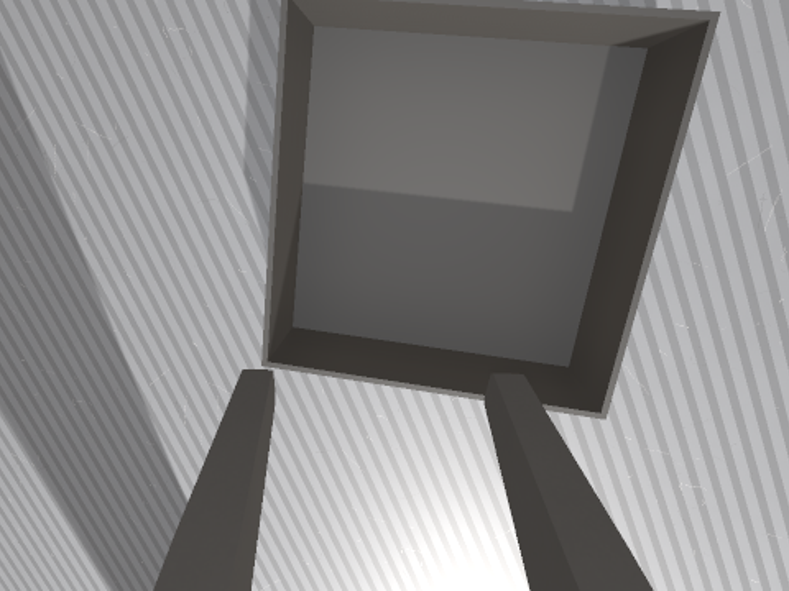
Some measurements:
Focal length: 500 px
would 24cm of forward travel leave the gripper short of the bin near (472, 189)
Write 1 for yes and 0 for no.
0
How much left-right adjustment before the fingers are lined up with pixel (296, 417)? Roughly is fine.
Best guess: 4cm left.
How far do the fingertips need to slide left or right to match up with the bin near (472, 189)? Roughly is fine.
For the bin near (472, 189): 6cm right.
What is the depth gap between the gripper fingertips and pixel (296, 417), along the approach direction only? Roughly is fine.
Estimated 13cm.
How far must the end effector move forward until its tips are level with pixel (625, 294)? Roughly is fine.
Still 10cm.
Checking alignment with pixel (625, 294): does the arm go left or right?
Going by the photo, right.
